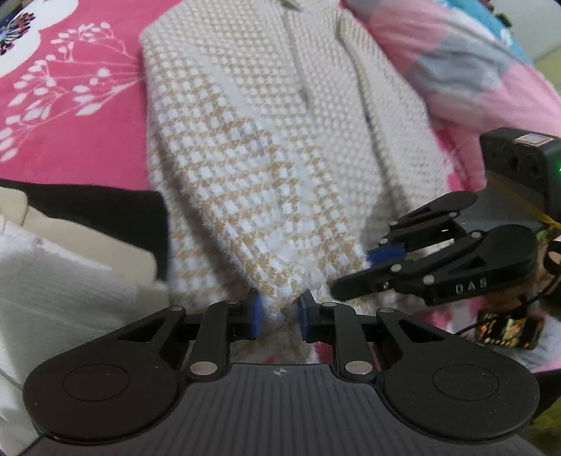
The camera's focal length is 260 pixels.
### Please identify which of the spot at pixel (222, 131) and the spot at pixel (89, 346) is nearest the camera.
spot at pixel (89, 346)

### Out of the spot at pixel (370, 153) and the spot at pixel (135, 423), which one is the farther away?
spot at pixel (370, 153)

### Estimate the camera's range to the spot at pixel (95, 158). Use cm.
15.2

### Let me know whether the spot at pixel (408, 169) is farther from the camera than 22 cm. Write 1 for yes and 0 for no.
1

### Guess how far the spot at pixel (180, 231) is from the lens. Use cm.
14.3

